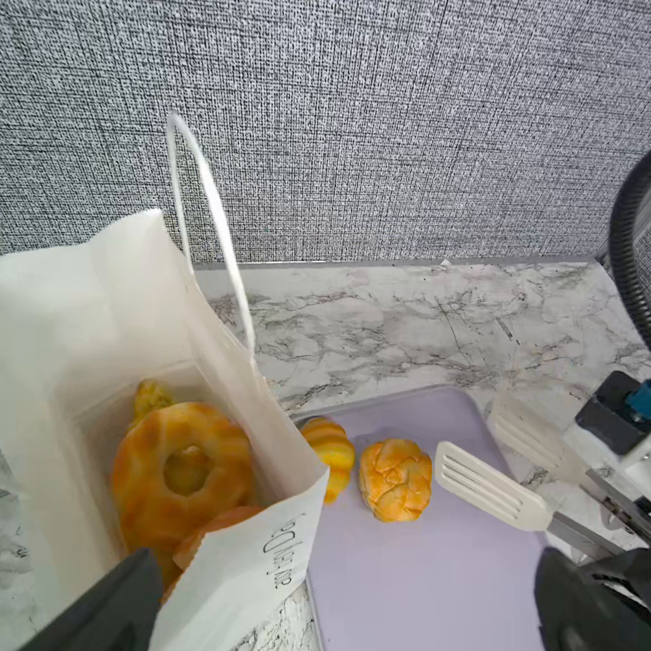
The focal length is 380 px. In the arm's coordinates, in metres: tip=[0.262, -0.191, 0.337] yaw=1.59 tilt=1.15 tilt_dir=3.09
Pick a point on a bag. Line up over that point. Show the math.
Bag: at (93, 317)
Where the gripper would land: (284, 649)
Error right in the picture ≈ -0.162 m
Error up in the picture ≈ 0.173 m
Picture right, in the arm's axes = (cos(yaw), sin(yaw)) = (cos(1.59), sin(1.59)) = (-0.019, 1.000)
Picture up, in the arm's axes = (-sin(yaw), cos(yaw)) = (-1.000, -0.019)
Move = error right × picture right + error up × picture up = -0.162 × (-0.019, 1.000) + 0.173 × (-1.000, -0.019) = (-0.170, -0.165) m
Target = tip + move = (0.262, -0.191) + (-0.170, -0.165) = (0.092, -0.356) m
Length of the move = √((-0.170)² + (-0.165)²) = 0.237 m
Lined up already (within 0.02 m)? 0.237 ≥ 0.02, so no
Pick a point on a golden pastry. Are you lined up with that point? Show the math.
Golden pastry: at (393, 469)
Where the gripper would land: (284, 649)
Error right in the picture ≈ 0.104 m
Error up in the picture ≈ 0.147 m
Picture right, in the arm's axes = (cos(yaw), sin(yaw)) = (cos(1.59), sin(1.59)) = (-0.019, 1.000)
Picture up, in the arm's axes = (-sin(yaw), cos(yaw)) = (-1.000, -0.019)
Move = error right × picture right + error up × picture up = 0.104 × (-0.019, 1.000) + 0.147 × (-1.000, -0.019) = (-0.149, 0.101) m
Target = tip + move = (0.262, -0.191) + (-0.149, 0.101) = (0.113, -0.090) m
Length of the move = √((-0.149)² + 0.101²) = 0.180 m
Lined up (within 0.02 m)? 0.180 ≥ 0.02, so no
